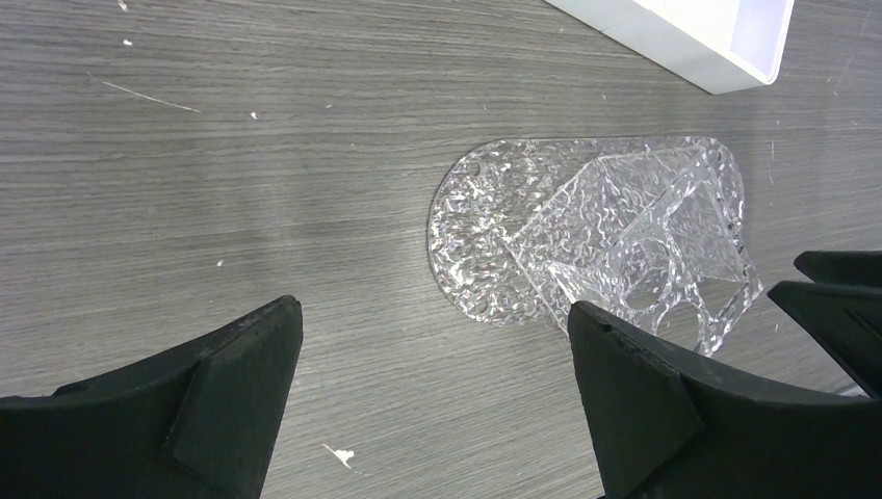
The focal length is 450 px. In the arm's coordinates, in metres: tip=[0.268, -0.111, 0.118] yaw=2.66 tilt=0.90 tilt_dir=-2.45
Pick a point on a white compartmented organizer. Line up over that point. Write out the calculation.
White compartmented organizer: at (748, 25)
Spot straight below the gripper: (350, 273)
Error right in the image ≈ 0.303 m
Error up in the image ≈ 0.179 m
Image right, in the arm's axes = (cos(yaw), sin(yaw)) = (cos(2.66), sin(2.66)) = (-0.886, 0.463)
Image up, in the arm's axes = (-sin(yaw), cos(yaw)) = (-0.463, -0.886)
Move = error right · image right + error up · image up = 0.303 · (-0.886, 0.463) + 0.179 · (-0.463, -0.886) = (-0.351, -0.018) m
New position = tip + move = (0.268, -0.111) + (-0.351, -0.018) = (-0.083, -0.129) m
Distance to move = √((-0.351)² + (-0.018)²) = 0.351 m
Lined up before the move (within 0.02 m)? 0.351 ≥ 0.02, so no
